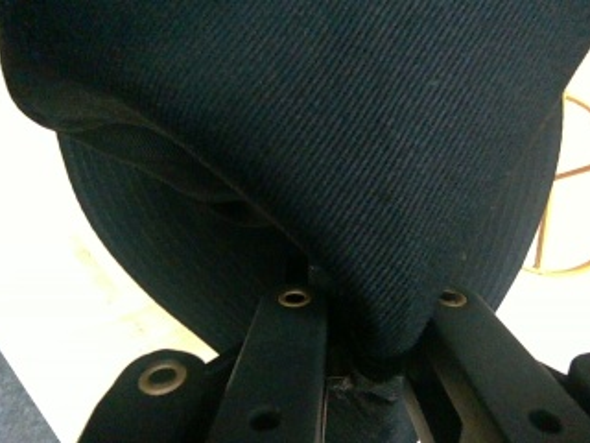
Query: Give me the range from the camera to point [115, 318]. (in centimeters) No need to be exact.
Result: 29
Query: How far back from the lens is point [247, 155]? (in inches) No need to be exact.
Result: 3
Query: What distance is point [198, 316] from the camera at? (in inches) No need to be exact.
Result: 5
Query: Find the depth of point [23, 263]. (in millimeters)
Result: 292
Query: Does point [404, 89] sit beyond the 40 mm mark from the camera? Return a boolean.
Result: true
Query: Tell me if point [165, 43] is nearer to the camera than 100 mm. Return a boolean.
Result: true
